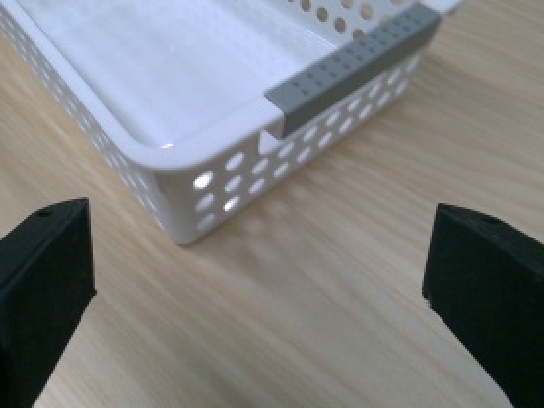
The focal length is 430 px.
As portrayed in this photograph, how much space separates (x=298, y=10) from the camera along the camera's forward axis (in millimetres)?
270

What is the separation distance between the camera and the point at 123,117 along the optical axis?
0.731ft

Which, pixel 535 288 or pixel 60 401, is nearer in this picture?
pixel 535 288

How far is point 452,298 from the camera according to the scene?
94 mm

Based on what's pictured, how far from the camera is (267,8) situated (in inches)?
11.09

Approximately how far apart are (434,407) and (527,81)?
0.629ft

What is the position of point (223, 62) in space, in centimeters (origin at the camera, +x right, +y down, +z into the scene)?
(-2.9, -8.4, 25.1)

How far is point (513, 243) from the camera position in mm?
81

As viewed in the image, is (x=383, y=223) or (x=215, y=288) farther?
(x=383, y=223)

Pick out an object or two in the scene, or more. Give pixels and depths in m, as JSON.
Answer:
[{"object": "single white perforated basket", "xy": [211, 166], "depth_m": 0.124}]

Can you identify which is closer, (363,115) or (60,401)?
(60,401)

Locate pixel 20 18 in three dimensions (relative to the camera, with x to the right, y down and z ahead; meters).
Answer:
(-0.098, -0.073, 0.153)

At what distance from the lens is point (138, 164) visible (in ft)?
0.38

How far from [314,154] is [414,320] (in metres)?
0.08

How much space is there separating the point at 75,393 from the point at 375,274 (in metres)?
0.13

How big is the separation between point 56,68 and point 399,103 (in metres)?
0.18

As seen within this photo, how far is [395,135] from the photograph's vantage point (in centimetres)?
23.1

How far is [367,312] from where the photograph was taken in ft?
0.59
